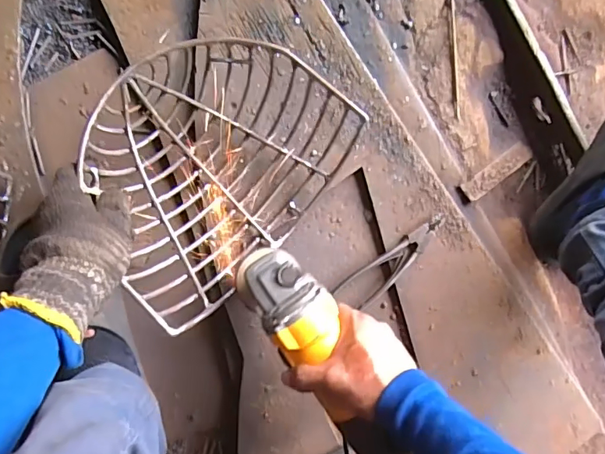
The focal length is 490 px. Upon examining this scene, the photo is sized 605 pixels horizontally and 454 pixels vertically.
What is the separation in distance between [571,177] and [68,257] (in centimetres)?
57.3

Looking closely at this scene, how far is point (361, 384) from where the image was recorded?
16.10 inches

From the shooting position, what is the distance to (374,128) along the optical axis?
0.572 meters

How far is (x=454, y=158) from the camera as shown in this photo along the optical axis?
0.619 meters

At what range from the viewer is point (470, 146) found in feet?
2.065

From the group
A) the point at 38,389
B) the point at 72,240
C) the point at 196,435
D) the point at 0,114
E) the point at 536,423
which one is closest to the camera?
the point at 38,389

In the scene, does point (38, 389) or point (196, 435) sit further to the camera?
point (196, 435)

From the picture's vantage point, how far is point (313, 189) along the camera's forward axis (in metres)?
0.565

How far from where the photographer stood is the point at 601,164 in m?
0.593

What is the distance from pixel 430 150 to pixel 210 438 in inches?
17.13

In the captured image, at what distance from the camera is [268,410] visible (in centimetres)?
56.6

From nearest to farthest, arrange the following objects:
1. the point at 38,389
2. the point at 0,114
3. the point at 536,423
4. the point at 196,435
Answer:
the point at 38,389
the point at 0,114
the point at 196,435
the point at 536,423

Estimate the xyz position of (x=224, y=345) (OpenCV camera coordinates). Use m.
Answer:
(-0.091, 0.138, 0.562)

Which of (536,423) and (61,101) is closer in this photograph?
(61,101)

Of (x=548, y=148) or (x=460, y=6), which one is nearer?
(x=460, y=6)

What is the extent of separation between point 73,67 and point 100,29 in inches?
2.02

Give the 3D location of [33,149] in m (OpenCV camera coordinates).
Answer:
(-0.290, -0.084, 0.508)

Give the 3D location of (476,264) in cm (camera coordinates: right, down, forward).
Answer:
(20.8, 4.5, 60.2)

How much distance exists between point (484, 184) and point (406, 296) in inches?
6.75

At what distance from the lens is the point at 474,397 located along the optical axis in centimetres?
61.3

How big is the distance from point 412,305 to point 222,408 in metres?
0.256

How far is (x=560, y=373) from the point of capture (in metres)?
0.629

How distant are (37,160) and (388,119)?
0.394m
